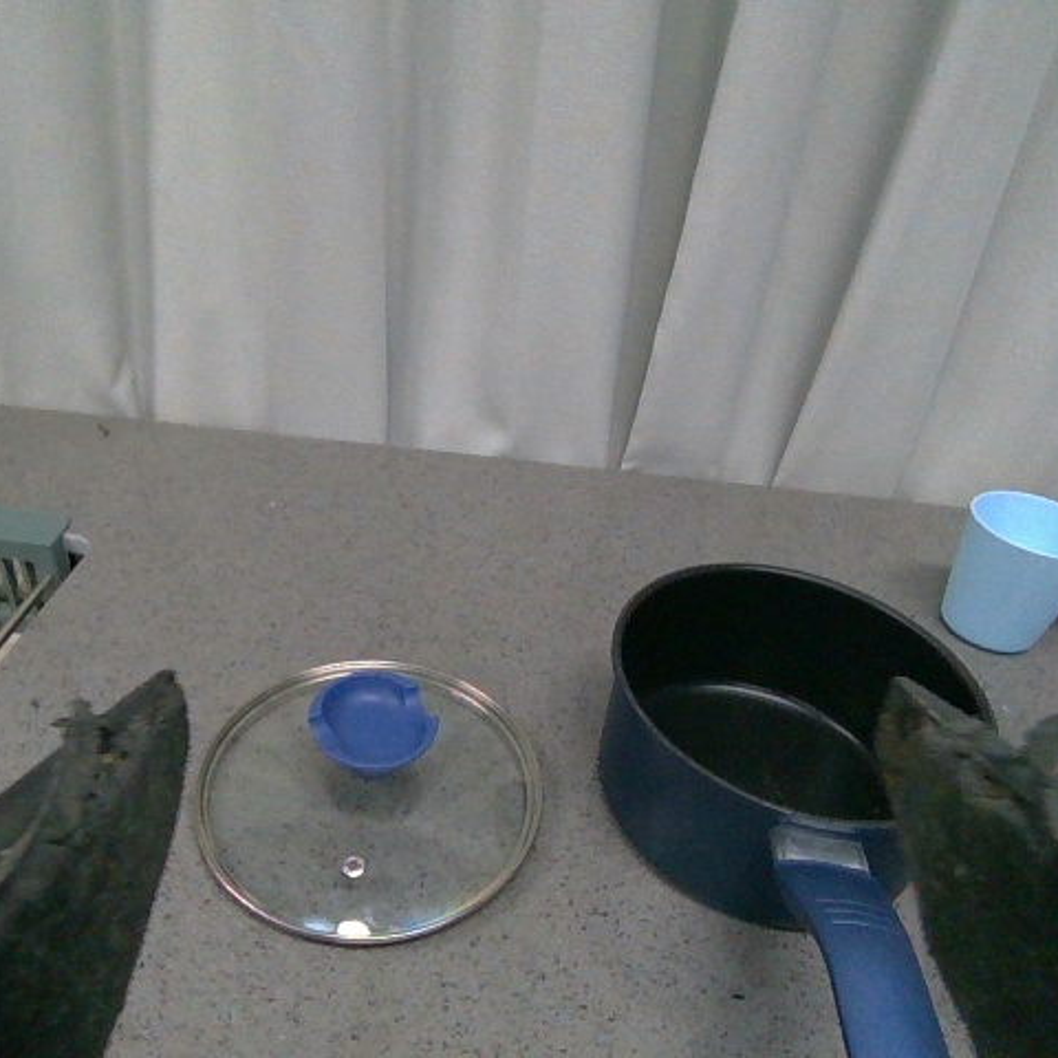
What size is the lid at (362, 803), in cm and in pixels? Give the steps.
Actual size ≈ 16.6 cm
Endpoints: (197, 803), (541, 803)
Apparent size = 541 − 197 = 344 px
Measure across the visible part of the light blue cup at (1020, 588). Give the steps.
Actual size ≈ 10.2 cm
Endpoints: (1002, 651), (1047, 499)
Apparent size = √((1047 − 1002)² + (651 − 499)²) = 159 px
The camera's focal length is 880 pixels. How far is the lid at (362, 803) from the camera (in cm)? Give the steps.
Distance from the camera = focal length × actual size ÷ apparent size = 880 × 16.6 ÷ 344 = 42.5 cm
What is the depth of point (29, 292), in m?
0.70
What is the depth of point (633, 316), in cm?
66.1
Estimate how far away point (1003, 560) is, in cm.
52.2
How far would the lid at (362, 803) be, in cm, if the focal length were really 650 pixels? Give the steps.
Distance from the camera = focal length × actual size ÷ apparent size = 650 × 16.6 ÷ 344 = 31.4 cm
